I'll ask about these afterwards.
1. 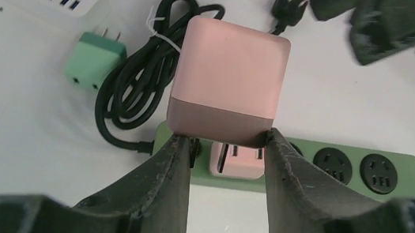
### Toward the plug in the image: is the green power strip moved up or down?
up

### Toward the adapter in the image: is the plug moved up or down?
down

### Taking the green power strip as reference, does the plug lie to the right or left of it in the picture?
left

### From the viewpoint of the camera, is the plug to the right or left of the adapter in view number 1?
left

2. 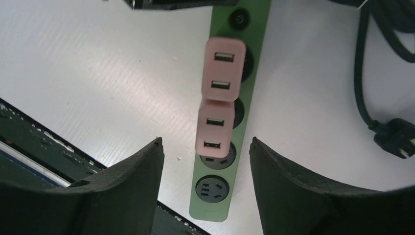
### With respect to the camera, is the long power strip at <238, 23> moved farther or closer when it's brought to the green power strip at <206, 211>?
farther

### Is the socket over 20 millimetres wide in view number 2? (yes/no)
yes

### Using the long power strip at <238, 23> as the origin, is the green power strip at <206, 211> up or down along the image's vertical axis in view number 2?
down

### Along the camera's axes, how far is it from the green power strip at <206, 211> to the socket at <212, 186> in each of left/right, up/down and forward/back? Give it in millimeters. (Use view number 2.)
right by 6 millimetres; up by 35 millimetres; back by 18 millimetres

